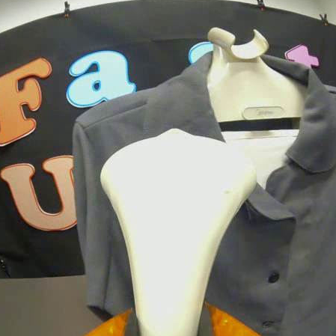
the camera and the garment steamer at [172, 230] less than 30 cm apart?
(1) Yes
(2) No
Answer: 1
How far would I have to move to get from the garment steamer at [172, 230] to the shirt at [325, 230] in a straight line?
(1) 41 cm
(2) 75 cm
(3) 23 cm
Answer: 3
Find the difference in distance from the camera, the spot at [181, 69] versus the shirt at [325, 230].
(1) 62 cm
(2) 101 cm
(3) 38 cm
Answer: 1
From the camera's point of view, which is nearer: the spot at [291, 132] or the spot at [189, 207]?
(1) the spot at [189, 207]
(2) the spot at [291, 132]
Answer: 1
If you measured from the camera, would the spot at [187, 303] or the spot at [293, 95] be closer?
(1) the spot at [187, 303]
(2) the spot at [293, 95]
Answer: 1
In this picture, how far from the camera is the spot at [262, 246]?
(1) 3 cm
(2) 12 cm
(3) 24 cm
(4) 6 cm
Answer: 3
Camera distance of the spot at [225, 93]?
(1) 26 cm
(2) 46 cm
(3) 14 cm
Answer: 1
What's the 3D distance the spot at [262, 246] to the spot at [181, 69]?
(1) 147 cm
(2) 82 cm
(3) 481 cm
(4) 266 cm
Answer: 2
